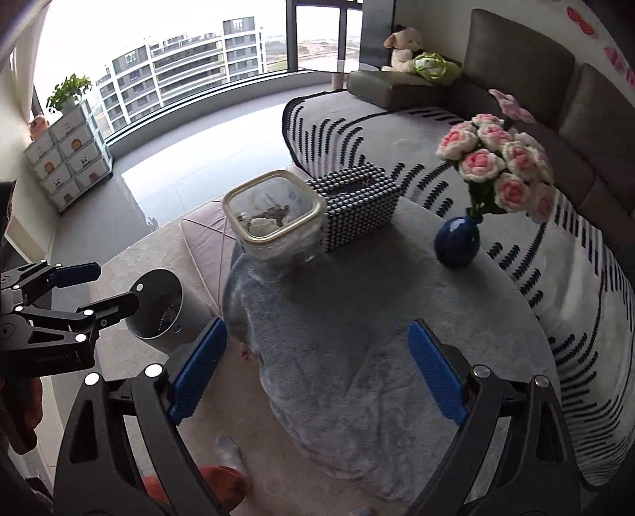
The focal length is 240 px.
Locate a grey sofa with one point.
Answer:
(516, 79)

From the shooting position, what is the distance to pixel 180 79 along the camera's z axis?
5.726ft

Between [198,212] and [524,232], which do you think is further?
[198,212]

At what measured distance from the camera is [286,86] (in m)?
2.32

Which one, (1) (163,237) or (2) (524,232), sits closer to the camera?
(2) (524,232)

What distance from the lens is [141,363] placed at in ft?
2.29

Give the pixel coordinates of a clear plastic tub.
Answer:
(274, 214)

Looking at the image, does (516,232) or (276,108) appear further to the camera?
(276,108)

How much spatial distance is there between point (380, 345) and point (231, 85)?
9.100ft

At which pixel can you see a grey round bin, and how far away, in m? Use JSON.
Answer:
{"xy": [159, 314], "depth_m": 0.741}

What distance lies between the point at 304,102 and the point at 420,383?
3.725 ft

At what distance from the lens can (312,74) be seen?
94.01 inches

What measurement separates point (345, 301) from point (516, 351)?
402 mm

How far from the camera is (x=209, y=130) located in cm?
176.6

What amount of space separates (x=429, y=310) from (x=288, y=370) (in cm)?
28.4

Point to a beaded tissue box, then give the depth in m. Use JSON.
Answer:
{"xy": [357, 203], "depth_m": 0.447}

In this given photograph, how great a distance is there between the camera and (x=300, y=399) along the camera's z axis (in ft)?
1.12

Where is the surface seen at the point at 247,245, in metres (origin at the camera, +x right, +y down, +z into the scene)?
(-0.109, -0.016, 0.367)

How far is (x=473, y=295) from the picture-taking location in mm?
444

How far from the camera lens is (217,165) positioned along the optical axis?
4.690ft

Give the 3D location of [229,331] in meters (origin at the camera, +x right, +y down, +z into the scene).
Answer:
(-0.231, 0.200, 0.595)
